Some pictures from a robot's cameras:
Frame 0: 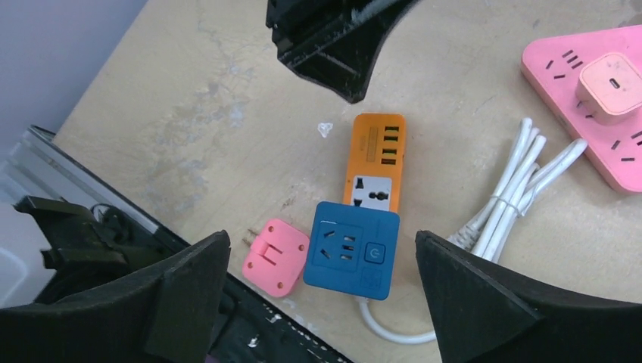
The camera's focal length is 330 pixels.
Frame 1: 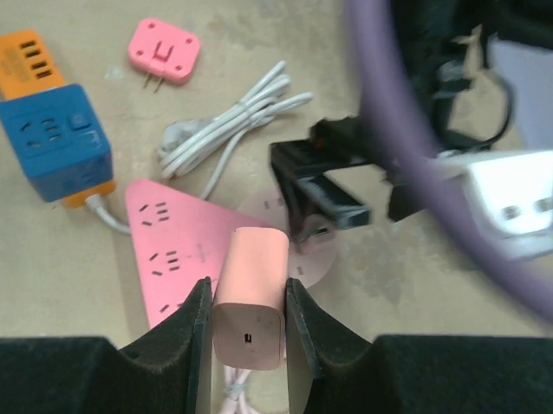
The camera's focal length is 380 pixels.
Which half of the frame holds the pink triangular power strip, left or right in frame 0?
right
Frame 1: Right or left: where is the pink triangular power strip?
left
